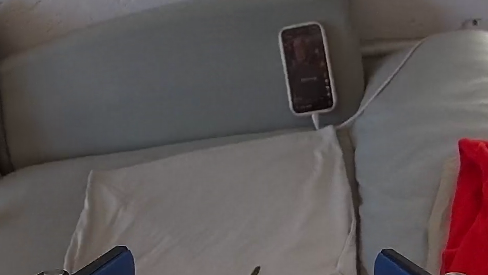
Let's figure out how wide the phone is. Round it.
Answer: 0.08 meters
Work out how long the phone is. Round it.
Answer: 0.16 meters
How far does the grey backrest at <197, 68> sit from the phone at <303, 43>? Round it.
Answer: 0.21 meters
